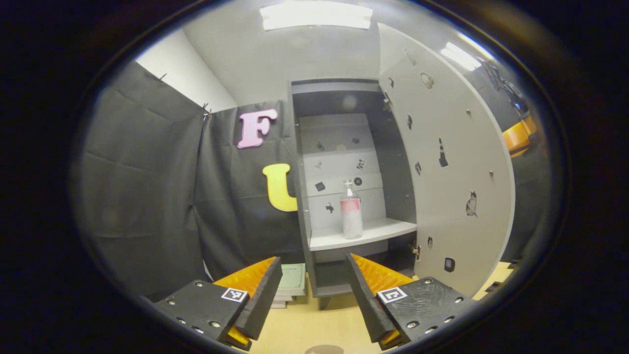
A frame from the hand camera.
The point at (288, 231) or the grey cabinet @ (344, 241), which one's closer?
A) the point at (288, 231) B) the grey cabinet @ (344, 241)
B)
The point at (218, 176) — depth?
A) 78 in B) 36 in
B)
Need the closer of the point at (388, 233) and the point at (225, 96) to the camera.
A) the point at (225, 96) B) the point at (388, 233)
B)
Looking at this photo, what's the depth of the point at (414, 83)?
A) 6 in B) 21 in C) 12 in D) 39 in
C)
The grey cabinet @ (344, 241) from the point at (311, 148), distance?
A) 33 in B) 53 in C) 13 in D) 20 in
D)
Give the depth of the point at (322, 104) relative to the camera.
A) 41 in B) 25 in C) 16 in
B)
